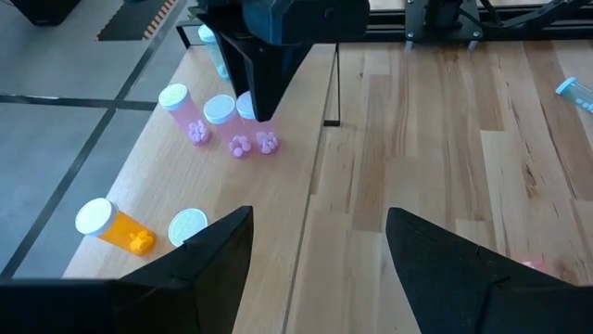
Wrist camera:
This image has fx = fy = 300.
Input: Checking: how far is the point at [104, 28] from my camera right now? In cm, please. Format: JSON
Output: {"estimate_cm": 249.1}
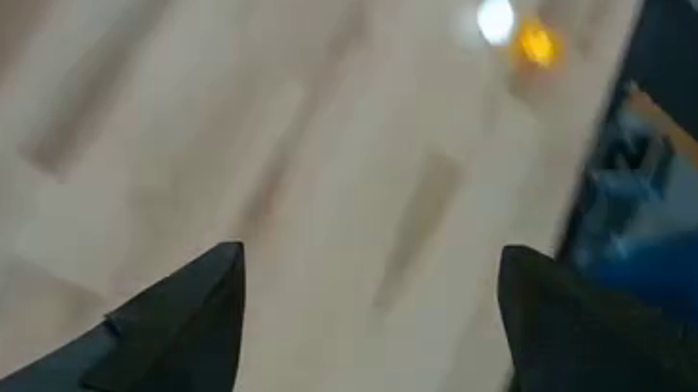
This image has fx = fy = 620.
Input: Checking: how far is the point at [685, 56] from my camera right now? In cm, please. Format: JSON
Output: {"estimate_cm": 195.0}
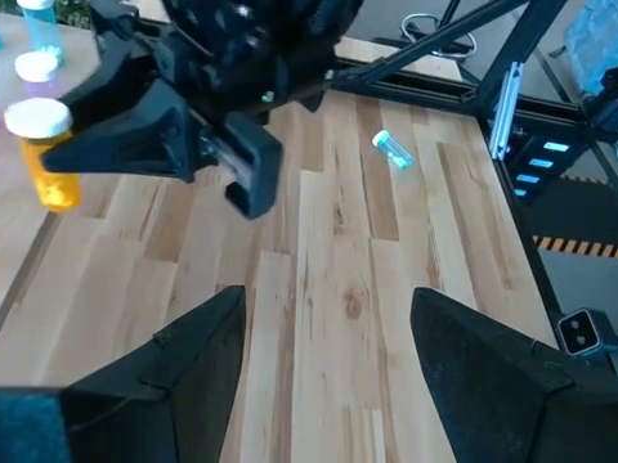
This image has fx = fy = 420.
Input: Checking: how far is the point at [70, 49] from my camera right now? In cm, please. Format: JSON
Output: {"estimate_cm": 39.5}
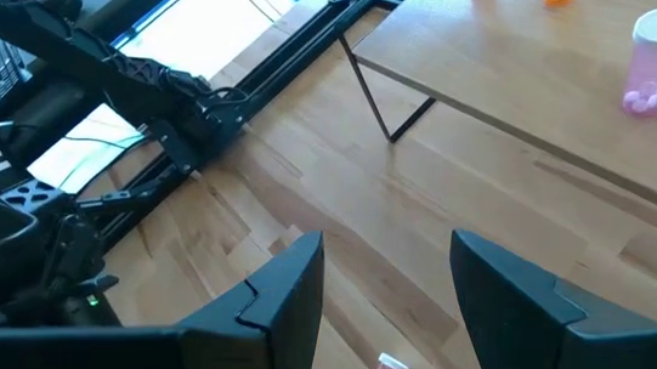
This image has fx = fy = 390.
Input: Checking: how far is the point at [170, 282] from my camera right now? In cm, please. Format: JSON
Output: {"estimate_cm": 52.6}
